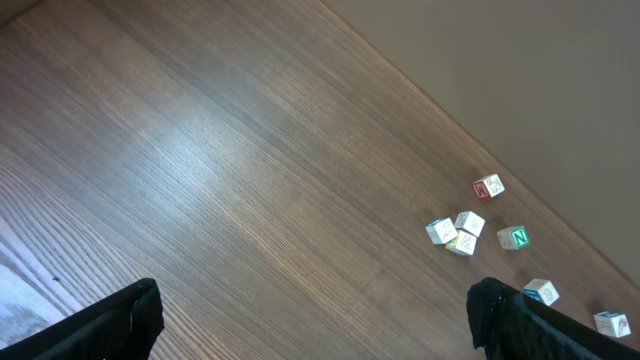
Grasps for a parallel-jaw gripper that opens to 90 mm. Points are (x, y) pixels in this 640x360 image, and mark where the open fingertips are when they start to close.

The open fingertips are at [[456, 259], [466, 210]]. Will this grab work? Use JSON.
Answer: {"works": true}

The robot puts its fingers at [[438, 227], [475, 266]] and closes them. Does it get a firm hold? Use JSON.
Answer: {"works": false, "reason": "finger_hits_object"}

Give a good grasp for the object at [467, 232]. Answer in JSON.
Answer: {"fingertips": [[447, 216], [456, 262]]}

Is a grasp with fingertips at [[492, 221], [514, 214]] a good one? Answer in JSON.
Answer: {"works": false, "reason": "misses"}

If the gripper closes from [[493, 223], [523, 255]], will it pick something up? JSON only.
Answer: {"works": true}

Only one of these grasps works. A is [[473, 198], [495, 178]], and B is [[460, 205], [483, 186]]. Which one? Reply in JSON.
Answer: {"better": "A", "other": "finger_hits_object"}

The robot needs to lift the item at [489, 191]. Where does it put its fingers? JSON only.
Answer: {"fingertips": [[477, 166], [491, 211]]}

